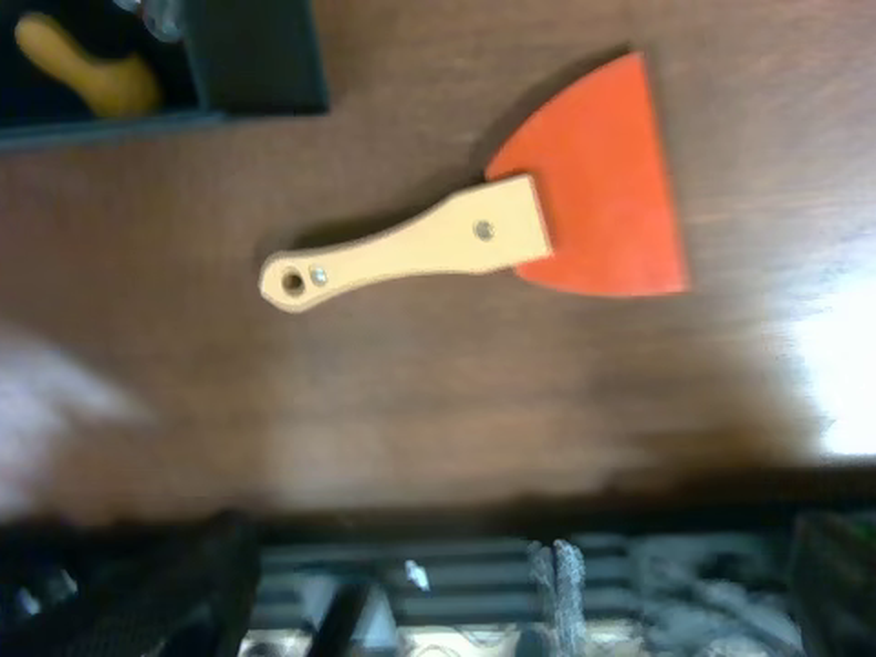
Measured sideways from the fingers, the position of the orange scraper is 1.9 centimetres right.
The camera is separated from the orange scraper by 24.8 centimetres.
